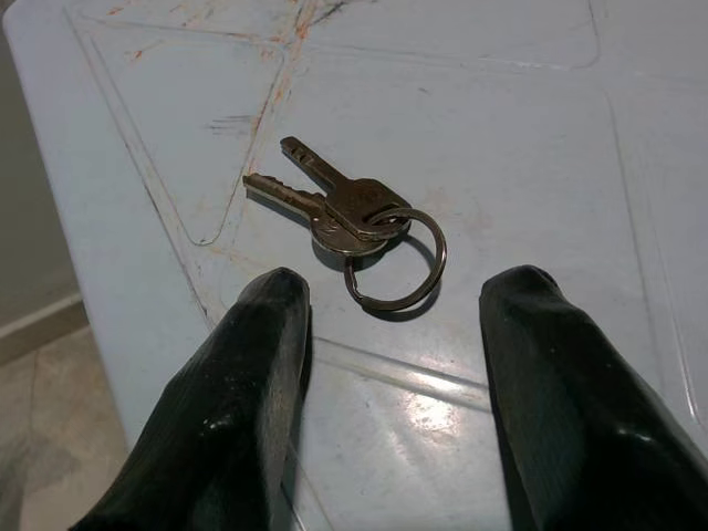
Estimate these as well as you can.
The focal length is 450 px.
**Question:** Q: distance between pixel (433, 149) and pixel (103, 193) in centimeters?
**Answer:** Just about 9.8 cm.

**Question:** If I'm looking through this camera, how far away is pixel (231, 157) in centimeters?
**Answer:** 13.5 cm.

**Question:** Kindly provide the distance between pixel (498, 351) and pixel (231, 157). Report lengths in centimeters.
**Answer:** The distance is about 9.3 cm.

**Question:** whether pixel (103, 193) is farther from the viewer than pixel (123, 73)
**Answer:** no

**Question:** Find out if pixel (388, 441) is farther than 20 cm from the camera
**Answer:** no

